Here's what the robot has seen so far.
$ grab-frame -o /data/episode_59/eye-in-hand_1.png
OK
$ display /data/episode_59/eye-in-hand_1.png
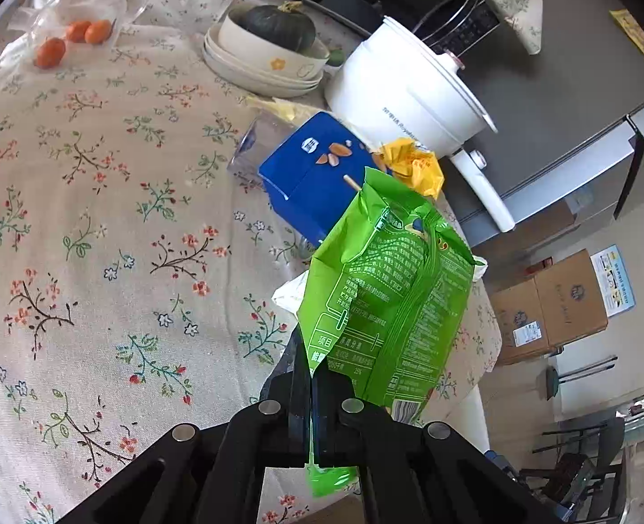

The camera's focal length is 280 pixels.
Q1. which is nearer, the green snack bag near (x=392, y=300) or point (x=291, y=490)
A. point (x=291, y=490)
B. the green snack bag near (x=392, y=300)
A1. B.

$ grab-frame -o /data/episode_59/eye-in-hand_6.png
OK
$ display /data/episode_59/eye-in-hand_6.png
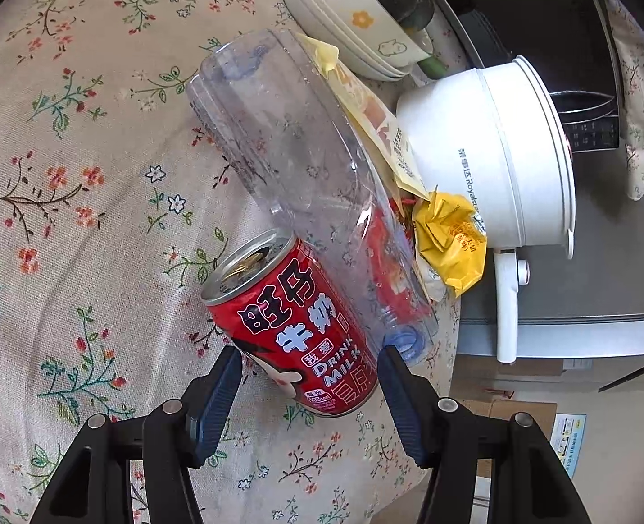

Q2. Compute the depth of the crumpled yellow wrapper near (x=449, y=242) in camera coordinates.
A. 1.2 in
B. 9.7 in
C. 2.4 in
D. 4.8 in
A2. B.

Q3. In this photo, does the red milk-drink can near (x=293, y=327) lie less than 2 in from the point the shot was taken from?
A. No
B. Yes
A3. A.

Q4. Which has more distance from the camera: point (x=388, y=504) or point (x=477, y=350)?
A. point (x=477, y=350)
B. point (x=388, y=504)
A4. A.

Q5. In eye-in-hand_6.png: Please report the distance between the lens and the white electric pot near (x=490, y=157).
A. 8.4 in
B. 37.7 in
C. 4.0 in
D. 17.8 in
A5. A.

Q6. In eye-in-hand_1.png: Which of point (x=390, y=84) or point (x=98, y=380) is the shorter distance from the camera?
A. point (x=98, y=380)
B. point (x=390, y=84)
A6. A.

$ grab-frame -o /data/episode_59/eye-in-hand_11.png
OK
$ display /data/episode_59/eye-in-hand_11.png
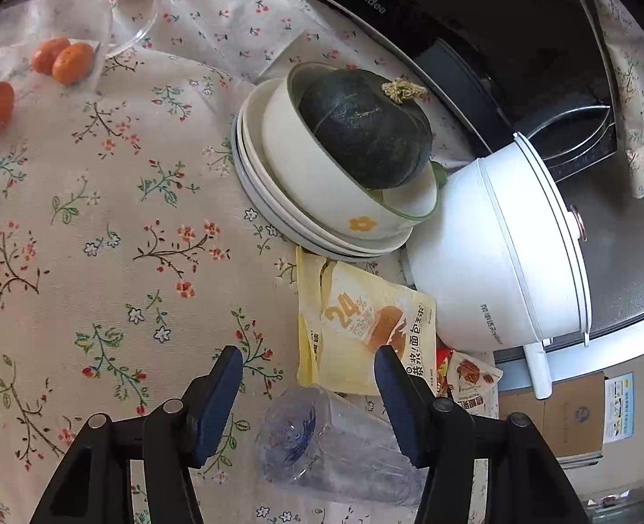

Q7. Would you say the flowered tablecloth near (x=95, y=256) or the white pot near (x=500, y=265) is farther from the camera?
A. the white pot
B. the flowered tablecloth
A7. A.

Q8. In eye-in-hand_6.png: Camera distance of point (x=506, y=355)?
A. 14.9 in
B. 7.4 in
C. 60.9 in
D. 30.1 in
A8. A.

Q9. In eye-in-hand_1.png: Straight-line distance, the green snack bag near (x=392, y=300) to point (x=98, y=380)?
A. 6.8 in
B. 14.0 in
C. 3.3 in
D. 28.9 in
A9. A.

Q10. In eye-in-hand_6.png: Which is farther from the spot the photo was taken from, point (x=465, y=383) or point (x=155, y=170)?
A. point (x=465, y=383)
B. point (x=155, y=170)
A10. A.

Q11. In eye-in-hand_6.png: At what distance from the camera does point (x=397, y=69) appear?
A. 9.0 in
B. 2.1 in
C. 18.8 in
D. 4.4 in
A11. A.

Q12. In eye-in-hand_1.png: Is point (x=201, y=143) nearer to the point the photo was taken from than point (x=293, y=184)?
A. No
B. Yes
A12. A.

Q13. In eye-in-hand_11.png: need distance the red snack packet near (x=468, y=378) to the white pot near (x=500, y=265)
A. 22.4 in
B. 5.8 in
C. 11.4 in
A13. B.

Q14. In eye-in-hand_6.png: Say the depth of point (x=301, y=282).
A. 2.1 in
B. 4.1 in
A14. B.

